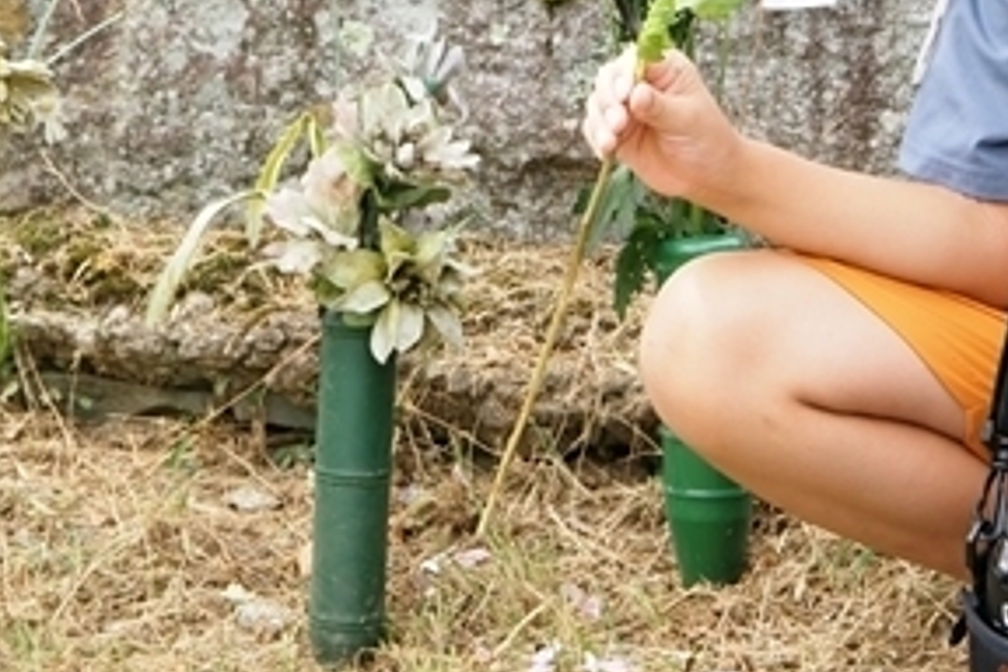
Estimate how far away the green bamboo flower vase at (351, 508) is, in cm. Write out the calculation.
Opposite edges: (358, 322), (344, 664)
Actual span ~ 32.8 cm
Apparent span = sqrt((358 - 344)**2 + (664 - 322)**2) = 342 px
Focal length ~ 2270 px
Depth = focal length * actual span / apparent span = 2270 * 32.8 / 342 = 217.7 cm
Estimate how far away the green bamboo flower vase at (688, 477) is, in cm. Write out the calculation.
Opposite edges: (699, 234), (706, 585)
Actual span ~ 36.0 cm
Apparent span = sqrt((706 - 699)**2 + (585 - 234)**2) = 351 px
Depth = focal length * actual span / apparent span = 2270 * 36.0 / 351 = 232.8 cm
